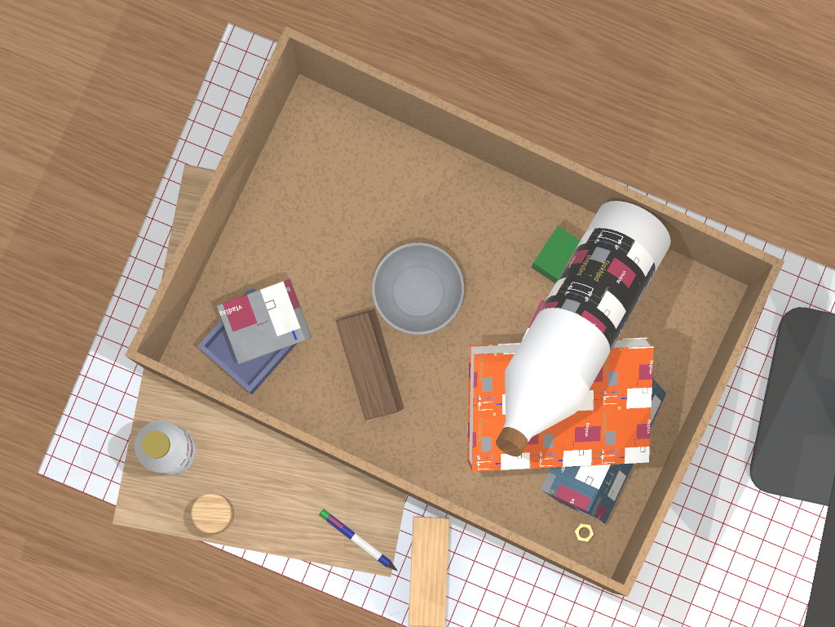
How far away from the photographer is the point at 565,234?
2960 millimetres

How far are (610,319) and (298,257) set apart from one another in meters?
0.436

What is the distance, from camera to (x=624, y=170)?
3.636 metres

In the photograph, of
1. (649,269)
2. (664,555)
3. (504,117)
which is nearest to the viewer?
(649,269)

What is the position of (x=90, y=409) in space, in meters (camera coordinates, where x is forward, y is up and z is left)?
(2.998, -0.111, 0.381)

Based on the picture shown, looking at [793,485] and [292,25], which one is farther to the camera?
[292,25]

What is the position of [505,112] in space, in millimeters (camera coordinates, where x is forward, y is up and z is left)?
(3644, 284, -125)

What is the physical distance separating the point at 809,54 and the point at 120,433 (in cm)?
122.3

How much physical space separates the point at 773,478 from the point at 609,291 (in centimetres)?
36.9

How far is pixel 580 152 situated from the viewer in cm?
363.8

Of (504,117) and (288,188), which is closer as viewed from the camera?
(288,188)

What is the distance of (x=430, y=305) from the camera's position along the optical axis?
3000 mm

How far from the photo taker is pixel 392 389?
2.960 meters

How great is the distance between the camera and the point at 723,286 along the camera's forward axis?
300.6cm

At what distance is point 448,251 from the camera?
3010 millimetres

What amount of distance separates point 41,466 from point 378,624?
2.443 ft

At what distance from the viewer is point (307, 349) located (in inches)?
118.12

